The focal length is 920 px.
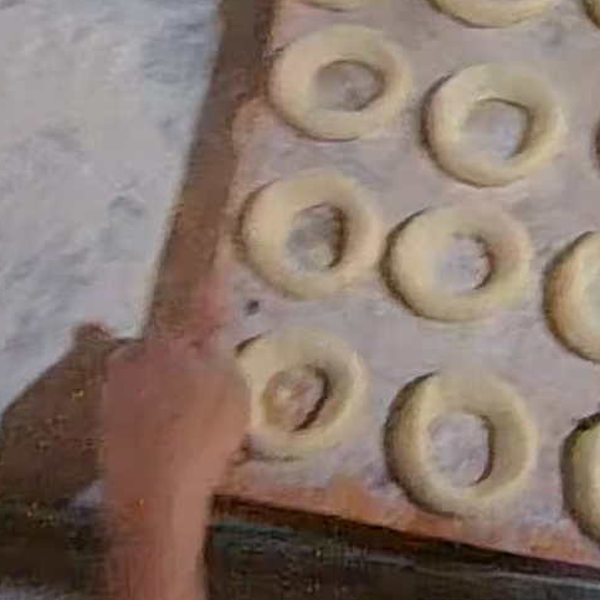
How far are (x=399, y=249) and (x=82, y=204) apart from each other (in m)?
0.24

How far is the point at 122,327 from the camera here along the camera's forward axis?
62.7 centimetres

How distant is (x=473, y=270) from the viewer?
54.9 centimetres

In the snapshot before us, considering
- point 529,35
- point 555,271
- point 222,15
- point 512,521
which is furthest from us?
point 222,15

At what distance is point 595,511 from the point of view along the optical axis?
0.49 metres

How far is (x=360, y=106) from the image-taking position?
60.1cm

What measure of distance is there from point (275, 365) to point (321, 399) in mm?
34

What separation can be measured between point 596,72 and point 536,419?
0.23 m

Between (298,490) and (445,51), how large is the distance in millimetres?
294

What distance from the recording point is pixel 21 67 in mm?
700

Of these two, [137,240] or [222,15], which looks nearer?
[137,240]

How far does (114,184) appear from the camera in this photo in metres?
0.66

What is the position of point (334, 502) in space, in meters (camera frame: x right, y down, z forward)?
(0.019, 0.113, 0.509)

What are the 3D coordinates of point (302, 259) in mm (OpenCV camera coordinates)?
(2, -24, 563)

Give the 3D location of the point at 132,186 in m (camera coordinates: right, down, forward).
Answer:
(-0.117, -0.079, 0.663)

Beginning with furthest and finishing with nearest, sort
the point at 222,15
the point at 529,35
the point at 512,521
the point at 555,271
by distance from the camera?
the point at 222,15, the point at 529,35, the point at 555,271, the point at 512,521

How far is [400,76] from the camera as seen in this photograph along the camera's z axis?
1.968 feet

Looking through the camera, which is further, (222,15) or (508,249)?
(222,15)

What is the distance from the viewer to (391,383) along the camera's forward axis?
53.2cm

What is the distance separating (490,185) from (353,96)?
0.358 feet

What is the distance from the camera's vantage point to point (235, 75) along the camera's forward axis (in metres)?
0.69

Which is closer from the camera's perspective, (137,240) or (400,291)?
(400,291)

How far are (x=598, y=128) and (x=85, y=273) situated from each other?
1.155 feet
